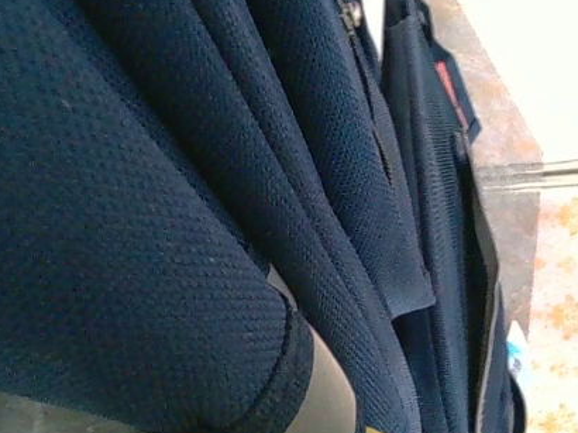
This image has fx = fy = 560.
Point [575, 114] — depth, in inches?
25.7 in.
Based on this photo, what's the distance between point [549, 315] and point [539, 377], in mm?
84 mm.
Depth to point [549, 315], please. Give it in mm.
716 mm.
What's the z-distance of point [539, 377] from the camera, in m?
0.694 m.
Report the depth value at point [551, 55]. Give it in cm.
56.8 cm.
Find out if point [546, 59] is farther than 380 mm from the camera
Yes.
